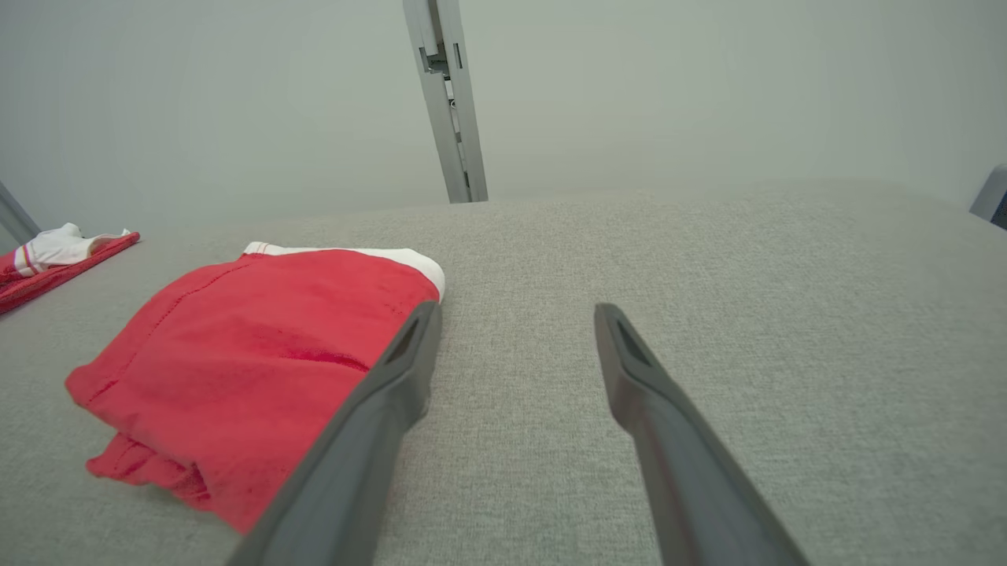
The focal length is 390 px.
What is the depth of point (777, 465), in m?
0.163
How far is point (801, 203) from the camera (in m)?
0.347
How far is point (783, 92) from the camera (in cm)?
60.6
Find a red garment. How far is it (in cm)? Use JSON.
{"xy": [218, 384], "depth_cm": 15.8}
